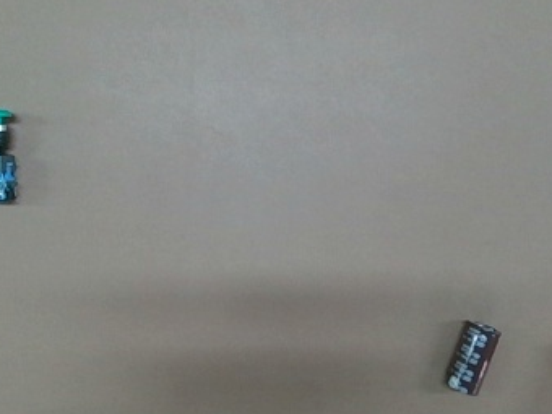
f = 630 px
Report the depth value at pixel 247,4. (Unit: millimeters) 556 mm
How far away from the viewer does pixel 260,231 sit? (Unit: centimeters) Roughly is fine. 57 cm
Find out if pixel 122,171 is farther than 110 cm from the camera No
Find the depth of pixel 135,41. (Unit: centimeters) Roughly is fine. 56 cm
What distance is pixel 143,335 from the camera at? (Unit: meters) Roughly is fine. 0.57 m
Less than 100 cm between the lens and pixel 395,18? Yes
